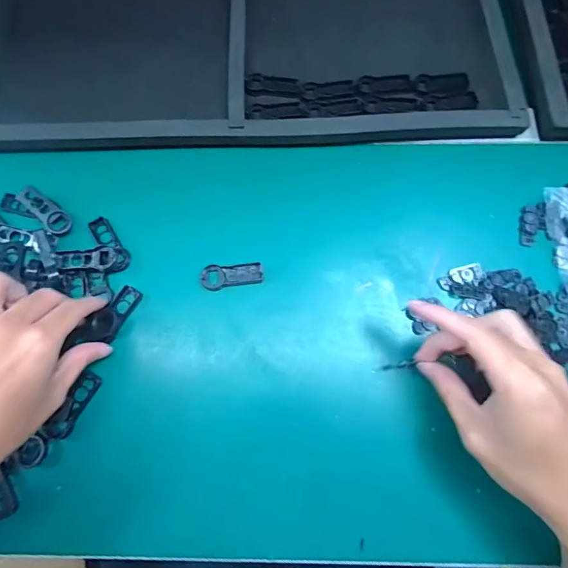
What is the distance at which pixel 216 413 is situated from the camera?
1.102ft

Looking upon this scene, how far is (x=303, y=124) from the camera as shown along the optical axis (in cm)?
36.4

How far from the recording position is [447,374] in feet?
1.003

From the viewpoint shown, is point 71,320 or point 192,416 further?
point 192,416

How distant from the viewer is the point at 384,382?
34.2cm

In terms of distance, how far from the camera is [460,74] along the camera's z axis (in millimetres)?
394

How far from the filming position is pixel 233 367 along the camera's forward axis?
34.1cm

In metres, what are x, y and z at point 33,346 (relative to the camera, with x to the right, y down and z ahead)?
(-0.158, 0.038, 0.243)

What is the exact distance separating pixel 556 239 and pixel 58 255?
1.443 ft

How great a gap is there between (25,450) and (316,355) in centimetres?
24.0

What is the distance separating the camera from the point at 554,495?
252 millimetres

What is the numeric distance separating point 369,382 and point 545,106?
31.0 centimetres

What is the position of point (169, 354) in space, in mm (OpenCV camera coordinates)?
(-99, 59, 339)

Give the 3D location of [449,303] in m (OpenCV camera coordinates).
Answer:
(0.142, 0.015, 0.359)

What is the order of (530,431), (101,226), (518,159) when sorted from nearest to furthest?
(530,431)
(101,226)
(518,159)

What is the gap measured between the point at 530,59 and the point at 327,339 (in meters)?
0.343

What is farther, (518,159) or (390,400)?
(518,159)

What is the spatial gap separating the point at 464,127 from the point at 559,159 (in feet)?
0.326

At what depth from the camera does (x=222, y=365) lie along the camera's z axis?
1.119 ft

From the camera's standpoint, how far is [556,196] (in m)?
0.371

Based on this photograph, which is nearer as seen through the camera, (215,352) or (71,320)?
(71,320)

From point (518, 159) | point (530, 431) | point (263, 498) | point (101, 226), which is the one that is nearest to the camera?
point (530, 431)

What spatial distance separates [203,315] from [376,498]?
0.197 metres
